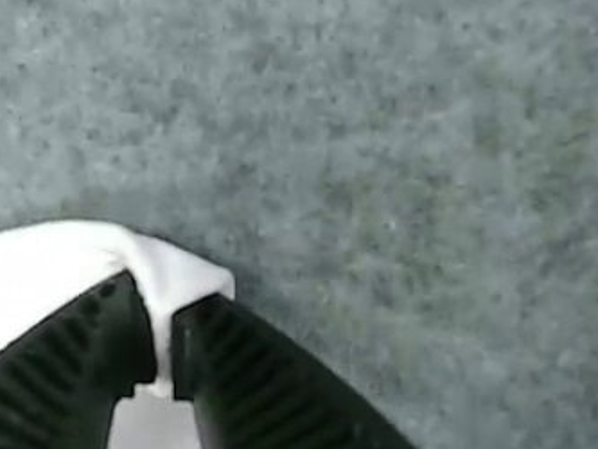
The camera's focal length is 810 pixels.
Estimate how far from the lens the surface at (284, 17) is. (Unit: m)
About 0.112 m.
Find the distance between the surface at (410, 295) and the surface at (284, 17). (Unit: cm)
About 4.6 cm.
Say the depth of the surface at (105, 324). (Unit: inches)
About 4.4 in.
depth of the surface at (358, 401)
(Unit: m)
About 0.103 m.
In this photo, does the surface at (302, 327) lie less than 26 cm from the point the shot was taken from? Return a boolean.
True
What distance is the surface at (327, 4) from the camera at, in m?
About 0.112 m.
